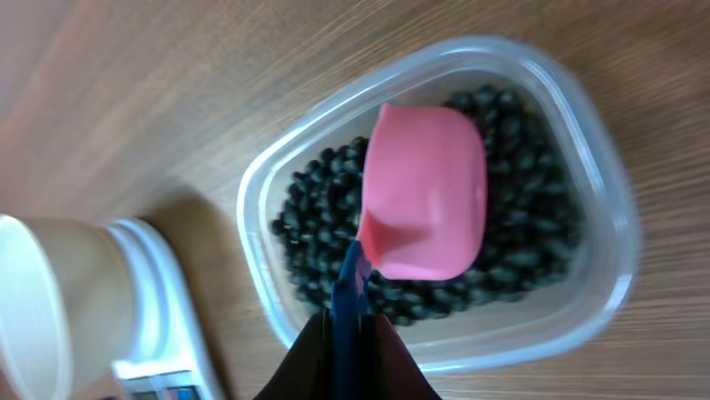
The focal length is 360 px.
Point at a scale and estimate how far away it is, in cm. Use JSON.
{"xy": [163, 372], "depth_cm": 34.4}
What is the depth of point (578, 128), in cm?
10.9
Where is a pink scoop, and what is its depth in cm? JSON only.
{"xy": [423, 218], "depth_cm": 13.6}
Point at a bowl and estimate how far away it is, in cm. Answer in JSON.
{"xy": [504, 333], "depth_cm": 13.0}
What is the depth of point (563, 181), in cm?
14.3
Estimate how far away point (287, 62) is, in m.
0.253
